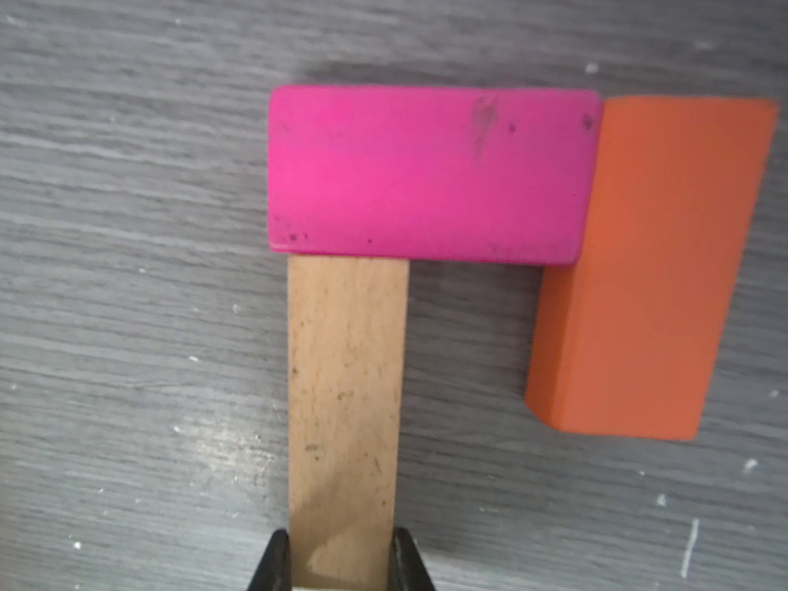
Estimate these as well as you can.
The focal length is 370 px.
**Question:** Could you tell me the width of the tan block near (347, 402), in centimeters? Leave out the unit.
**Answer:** 2.4

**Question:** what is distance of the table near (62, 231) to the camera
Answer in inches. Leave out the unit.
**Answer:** 3.6

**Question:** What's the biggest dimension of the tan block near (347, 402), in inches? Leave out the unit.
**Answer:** 2.8

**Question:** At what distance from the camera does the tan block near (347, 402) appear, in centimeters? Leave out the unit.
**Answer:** 7.9

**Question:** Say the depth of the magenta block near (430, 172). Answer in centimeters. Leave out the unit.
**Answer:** 6.8

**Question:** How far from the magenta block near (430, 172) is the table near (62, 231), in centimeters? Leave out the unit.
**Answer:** 8.7

